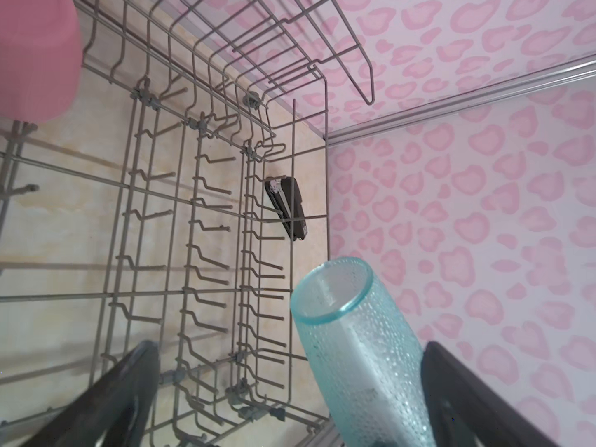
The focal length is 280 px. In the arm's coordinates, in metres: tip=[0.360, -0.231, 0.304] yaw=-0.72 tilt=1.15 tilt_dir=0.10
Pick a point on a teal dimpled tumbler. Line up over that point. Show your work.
Teal dimpled tumbler: at (355, 338)
Going straight down, the gripper lands at: (12, 312)
Gap right in the image ≈ 0.072 m
Gap up in the image ≈ -0.005 m
Image right, in the arm's axes = (cos(yaw), sin(yaw)) = (cos(-0.72), sin(-0.72)) = (0.752, -0.659)
Image up, in the arm's axes = (-sin(yaw), cos(yaw)) = (0.659, 0.752)
Move = gap right · image right + gap up · image up = 0.072 · (0.752, -0.659) + (-0.005) · (0.659, 0.752) = (0.051, -0.051) m
Goal = tip + move = (0.360, -0.231) + (0.051, -0.051) = (0.411, -0.282) m
Length of the move = √(0.051² + (-0.051)²) = 0.072 m
Already lined up (within 0.02 m)? 0.072 ≥ 0.02, so no
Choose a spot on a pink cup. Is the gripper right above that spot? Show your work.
Pink cup: at (9, 33)
Going straight down, the gripper lands at: (12, 312)
Gap right in the image ≈ -0.063 m
Gap up in the image ≈ 0.157 m
Image right, in the arm's axes = (cos(yaw), sin(yaw)) = (cos(-0.72), sin(-0.72)) = (0.752, -0.659)
Image up, in the arm's axes = (-sin(yaw), cos(yaw)) = (0.659, 0.752)
Move = gap right · image right + gap up · image up = -0.063 · (0.752, -0.659) + 0.157 · (0.659, 0.752) = (0.056, 0.160) m
Goal = tip + move = (0.360, -0.231) + (0.056, 0.160) = (0.416, -0.071) m
Length of the move = √(0.056² + 0.160²) = 0.170 m
Lined up (within 0.02 m)? 0.170 ≥ 0.02, so no
